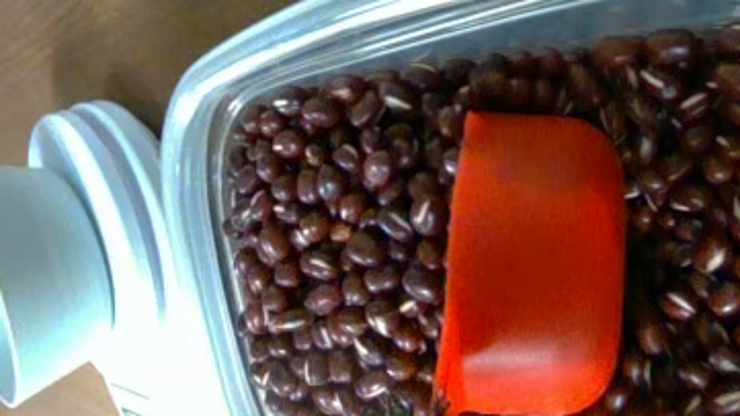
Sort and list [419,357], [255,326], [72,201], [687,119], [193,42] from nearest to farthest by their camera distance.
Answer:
[687,119] → [419,357] → [255,326] → [193,42] → [72,201]

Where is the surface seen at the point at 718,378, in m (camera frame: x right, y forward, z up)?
(0.059, 0.107, -0.029)

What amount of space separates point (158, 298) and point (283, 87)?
0.205 m

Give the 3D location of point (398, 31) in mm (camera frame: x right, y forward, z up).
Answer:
(5, 109, 29)

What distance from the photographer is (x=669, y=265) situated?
108 mm

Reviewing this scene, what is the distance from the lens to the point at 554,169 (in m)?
0.106

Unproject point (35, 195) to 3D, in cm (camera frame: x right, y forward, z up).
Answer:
(-15.0, 31.9, 0.6)

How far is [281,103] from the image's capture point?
0.139m

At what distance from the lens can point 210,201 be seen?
161mm

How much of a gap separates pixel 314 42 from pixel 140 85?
0.839ft

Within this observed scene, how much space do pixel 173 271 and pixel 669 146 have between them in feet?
0.831

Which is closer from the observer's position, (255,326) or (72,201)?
(255,326)

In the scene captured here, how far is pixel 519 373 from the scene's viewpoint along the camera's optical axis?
105 millimetres

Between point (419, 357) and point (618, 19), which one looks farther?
point (419, 357)

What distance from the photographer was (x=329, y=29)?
0.372 ft

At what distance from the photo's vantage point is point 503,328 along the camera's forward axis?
0.341 ft

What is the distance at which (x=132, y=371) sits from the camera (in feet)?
1.281

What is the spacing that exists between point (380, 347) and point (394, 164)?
3.7 cm

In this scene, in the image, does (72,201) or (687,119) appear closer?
(687,119)

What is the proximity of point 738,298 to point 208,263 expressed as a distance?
0.116 metres

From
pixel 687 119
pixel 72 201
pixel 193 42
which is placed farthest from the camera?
pixel 72 201

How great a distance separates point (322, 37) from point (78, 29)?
12.96 inches

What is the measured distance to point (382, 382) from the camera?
136 mm
